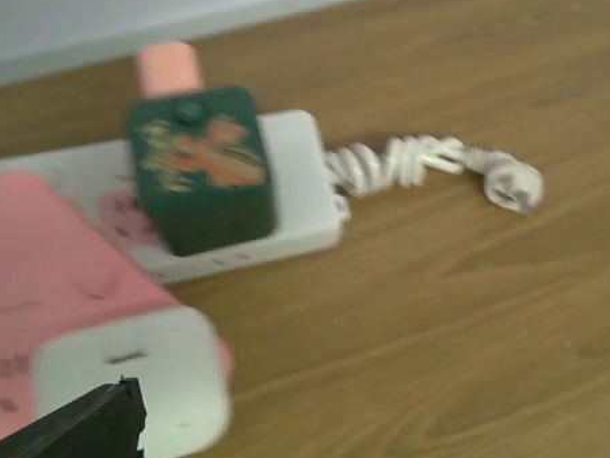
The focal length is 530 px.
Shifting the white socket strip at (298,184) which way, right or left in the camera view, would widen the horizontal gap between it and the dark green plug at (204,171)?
Right
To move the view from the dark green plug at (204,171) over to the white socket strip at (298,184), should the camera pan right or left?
Right
